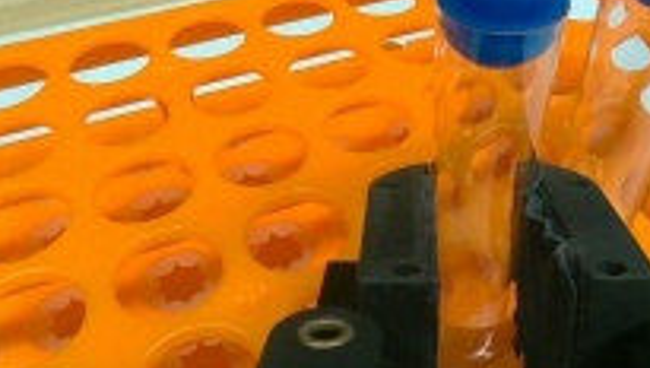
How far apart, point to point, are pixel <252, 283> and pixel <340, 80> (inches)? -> 2.3 inches
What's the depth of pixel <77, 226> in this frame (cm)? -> 12.9 centimetres
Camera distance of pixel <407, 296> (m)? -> 0.076 metres
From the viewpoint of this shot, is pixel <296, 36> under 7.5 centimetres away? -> No
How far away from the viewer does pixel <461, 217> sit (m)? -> 0.081 metres
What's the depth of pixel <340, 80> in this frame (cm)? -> 15.7 centimetres
